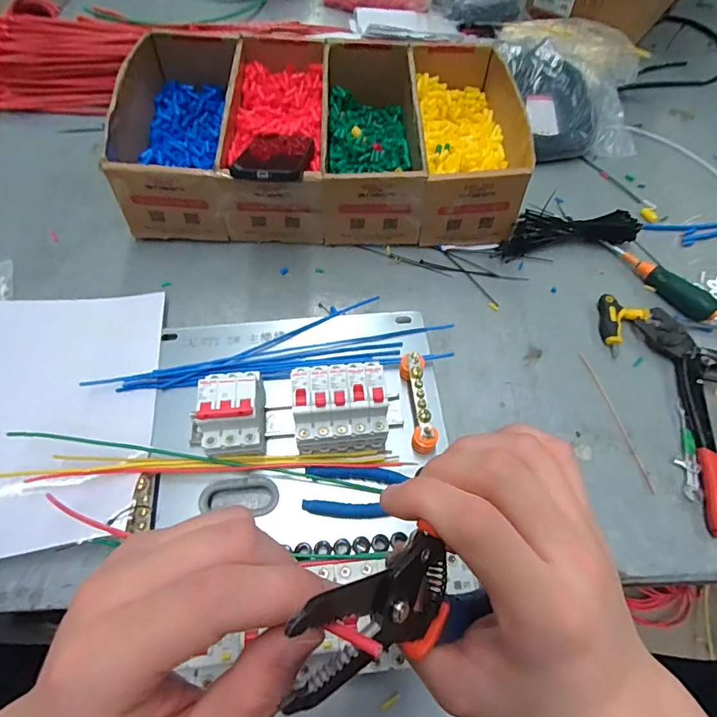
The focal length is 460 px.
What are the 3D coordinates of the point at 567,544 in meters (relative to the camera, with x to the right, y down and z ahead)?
(0.080, 0.071, 0.178)

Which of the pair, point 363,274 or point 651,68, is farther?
point 651,68

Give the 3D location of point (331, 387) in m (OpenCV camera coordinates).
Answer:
(-0.025, 0.027, 0.438)

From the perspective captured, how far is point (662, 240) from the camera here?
0.696 meters

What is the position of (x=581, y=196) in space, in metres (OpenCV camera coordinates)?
(0.353, -0.256, 0.734)

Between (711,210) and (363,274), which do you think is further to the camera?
(711,210)

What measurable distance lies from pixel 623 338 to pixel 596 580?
0.481 m

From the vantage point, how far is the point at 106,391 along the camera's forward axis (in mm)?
499

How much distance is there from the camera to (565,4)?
0.969 metres

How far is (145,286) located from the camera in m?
0.597

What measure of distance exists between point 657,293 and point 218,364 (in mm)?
587

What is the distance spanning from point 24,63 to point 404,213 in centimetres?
73.0

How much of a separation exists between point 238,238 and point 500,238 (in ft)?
1.189

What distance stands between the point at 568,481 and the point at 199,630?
15.5cm

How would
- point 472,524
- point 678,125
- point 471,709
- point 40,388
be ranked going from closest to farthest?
point 472,524
point 471,709
point 40,388
point 678,125

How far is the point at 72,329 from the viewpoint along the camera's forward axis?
0.527m

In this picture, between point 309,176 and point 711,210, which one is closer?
point 309,176

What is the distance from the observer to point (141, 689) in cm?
14.0

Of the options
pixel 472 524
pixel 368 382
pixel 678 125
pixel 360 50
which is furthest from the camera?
pixel 678 125

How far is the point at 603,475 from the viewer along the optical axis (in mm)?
495

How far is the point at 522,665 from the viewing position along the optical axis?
174 mm

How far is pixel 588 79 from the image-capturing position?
78.7 cm

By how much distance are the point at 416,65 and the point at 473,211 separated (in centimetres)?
28.9
